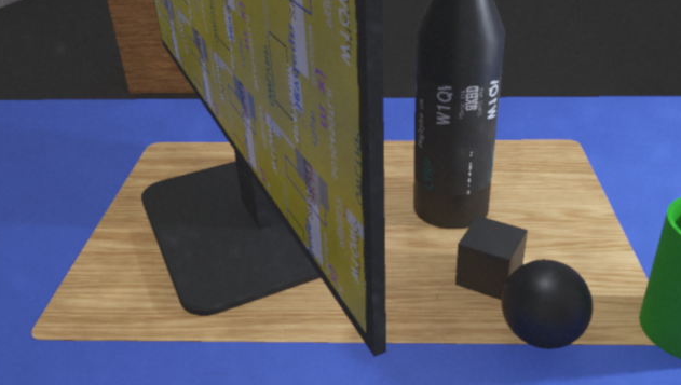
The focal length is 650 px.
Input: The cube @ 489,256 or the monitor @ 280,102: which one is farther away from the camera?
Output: the cube
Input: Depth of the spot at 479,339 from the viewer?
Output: 51.3 cm
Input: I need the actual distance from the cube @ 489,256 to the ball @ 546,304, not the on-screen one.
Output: 7.7 cm
